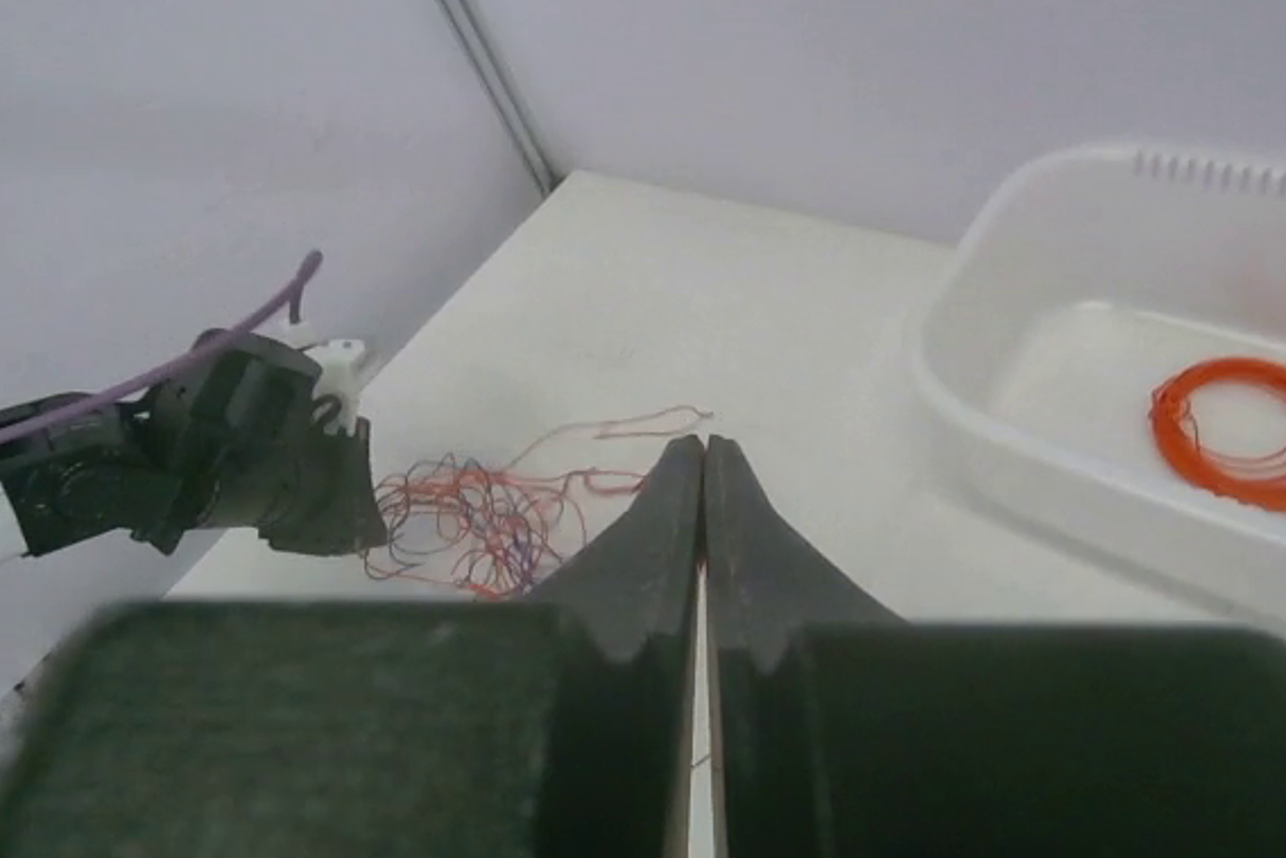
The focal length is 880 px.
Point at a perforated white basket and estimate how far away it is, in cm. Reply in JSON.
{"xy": [1119, 268], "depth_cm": 71.2}
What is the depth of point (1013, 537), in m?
0.64
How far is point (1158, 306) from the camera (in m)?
0.72
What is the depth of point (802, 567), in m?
0.09
